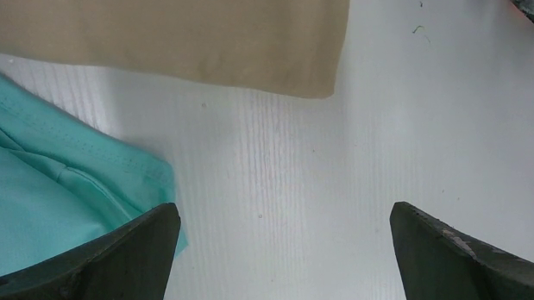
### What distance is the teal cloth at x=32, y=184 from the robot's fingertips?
About 139 millimeters.

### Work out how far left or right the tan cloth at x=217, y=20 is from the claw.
37 millimeters left.

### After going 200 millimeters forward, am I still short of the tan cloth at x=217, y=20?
No.

